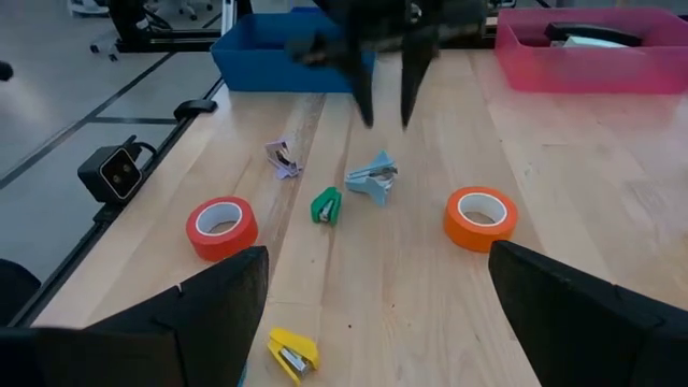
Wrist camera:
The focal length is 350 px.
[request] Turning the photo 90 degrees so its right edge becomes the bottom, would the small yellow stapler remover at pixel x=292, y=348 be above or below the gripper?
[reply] above
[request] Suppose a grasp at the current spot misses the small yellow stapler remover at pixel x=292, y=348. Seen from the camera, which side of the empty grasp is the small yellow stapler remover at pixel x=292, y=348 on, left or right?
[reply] left
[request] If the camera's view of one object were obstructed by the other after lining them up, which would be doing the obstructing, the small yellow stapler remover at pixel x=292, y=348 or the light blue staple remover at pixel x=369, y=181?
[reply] the small yellow stapler remover
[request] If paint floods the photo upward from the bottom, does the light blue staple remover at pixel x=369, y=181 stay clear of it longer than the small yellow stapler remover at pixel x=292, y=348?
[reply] yes
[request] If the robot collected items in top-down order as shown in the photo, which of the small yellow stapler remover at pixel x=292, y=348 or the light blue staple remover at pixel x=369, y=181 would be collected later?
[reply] the small yellow stapler remover
